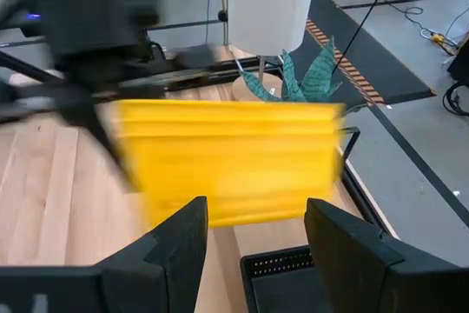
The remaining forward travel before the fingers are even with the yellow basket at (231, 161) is 6.8 centimeters.
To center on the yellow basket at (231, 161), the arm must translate left.
